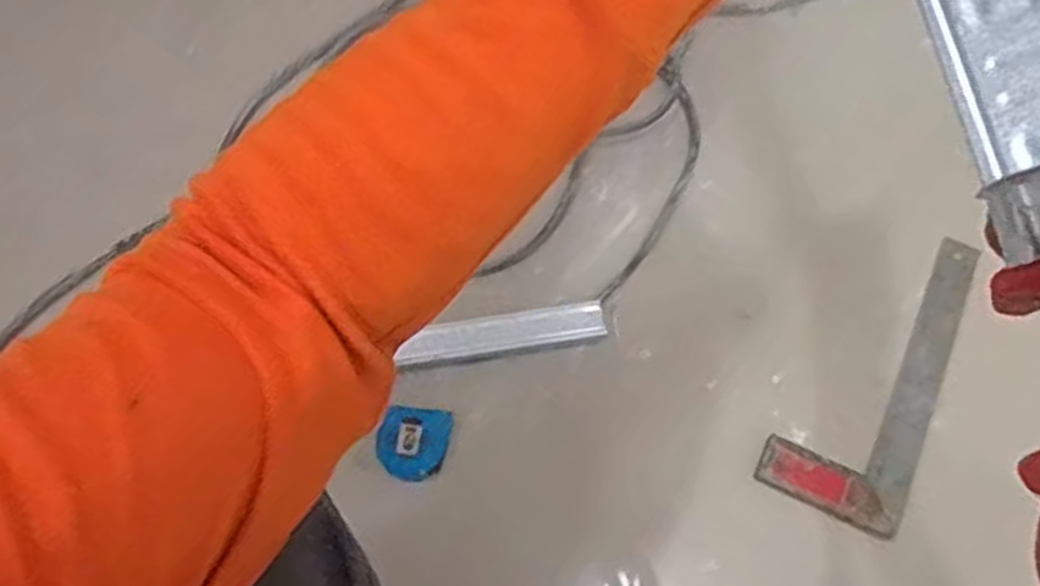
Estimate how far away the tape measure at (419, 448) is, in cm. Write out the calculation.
Edges: (375, 443), (450, 443)
Real size ≈ 6.3 cm
Size in the image = 450 − 375 = 75 px
Focal length ≈ 850 px
Depth = focal length × real size / size in the image = 850 × 6.3 / 75 = 71.4 cm
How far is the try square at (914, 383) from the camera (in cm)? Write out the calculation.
Edges: (946, 238), (850, 525)
Real size ≈ 27.3 cm
Size in the image = √((946 − 850)² + (525 − 238)²) = 303 px
Depth = focal length × real size / size in the image = 850 × 27.3 / 303 = 76.6 cm
